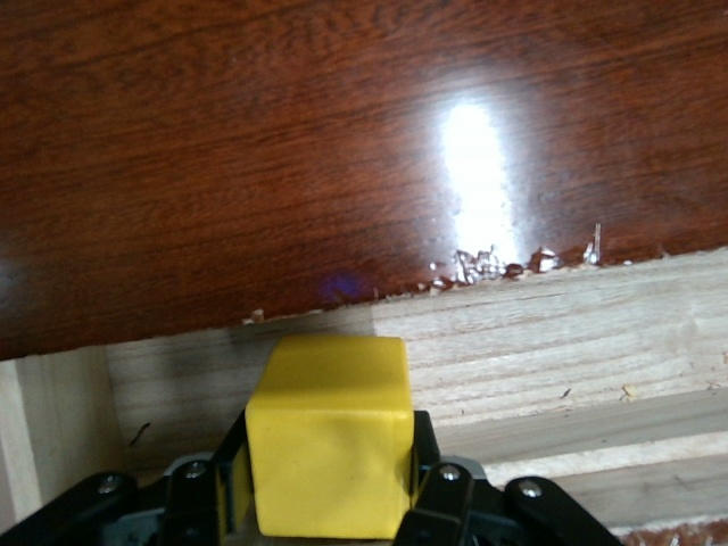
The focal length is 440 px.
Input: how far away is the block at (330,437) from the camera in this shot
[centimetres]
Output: 13.2 centimetres
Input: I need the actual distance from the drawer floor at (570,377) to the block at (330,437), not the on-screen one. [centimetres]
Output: 13.3 centimetres
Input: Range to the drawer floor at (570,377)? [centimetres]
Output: 20.9 centimetres
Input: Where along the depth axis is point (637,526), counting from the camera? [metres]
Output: 0.144 metres
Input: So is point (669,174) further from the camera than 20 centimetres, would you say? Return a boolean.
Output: false
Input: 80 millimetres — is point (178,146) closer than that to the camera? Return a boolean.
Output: false
